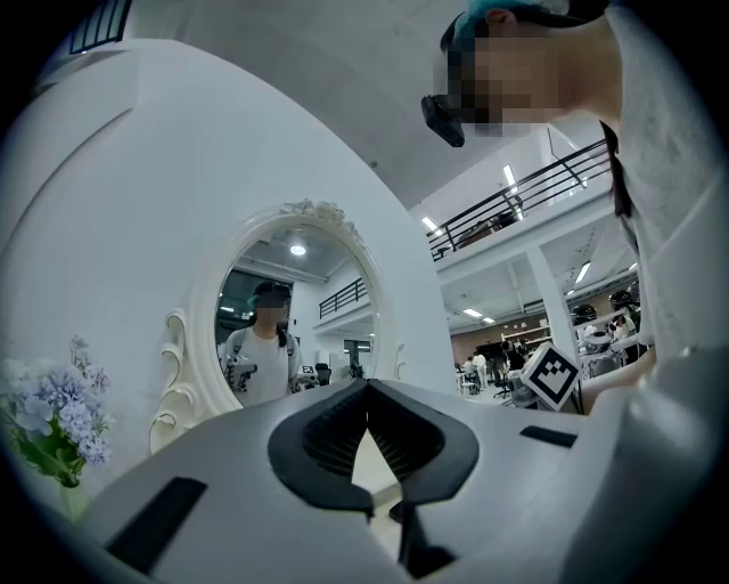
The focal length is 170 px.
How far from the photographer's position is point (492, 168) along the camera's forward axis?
321.2 cm

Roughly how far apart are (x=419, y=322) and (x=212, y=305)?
73.3cm

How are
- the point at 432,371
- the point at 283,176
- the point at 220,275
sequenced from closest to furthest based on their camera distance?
the point at 220,275 → the point at 283,176 → the point at 432,371

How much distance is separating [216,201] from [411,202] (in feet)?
16.14

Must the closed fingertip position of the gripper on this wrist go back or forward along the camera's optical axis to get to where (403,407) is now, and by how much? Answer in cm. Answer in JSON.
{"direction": "back", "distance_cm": 4.0}

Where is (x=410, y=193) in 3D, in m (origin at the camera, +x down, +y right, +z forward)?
(-2.640, 1.234, 4.118)

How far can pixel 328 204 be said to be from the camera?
51.6cm

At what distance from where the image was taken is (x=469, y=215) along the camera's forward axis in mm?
3299

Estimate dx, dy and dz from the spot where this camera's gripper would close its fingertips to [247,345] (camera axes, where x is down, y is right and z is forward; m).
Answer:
(0.062, -0.263, 0.217)

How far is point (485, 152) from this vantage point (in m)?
2.90

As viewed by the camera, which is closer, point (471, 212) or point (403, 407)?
point (403, 407)

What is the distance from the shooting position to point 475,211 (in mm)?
3248

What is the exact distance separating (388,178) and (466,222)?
2.18 metres

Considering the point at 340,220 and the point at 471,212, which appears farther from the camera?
the point at 471,212

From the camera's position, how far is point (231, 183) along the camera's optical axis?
14.16 inches

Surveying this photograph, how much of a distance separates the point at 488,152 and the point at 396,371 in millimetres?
5173

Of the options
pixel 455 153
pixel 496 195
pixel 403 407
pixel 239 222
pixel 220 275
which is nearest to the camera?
pixel 403 407

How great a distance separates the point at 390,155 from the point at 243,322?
178.01 inches

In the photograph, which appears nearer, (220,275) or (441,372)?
(220,275)

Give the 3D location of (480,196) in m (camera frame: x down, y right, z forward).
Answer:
(-2.704, 3.266, 3.940)

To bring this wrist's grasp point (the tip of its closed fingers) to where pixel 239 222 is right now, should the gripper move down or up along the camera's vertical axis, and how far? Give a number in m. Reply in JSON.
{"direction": "up", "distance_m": 0.221}

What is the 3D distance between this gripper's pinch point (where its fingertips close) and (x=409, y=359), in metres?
0.54

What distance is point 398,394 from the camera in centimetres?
8.6

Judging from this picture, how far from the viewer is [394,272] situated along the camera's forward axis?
73.2 cm

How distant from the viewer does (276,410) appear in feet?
0.21

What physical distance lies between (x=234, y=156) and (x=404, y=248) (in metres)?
0.85

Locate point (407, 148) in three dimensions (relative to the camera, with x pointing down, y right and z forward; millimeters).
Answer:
(-3267, 977, 3177)
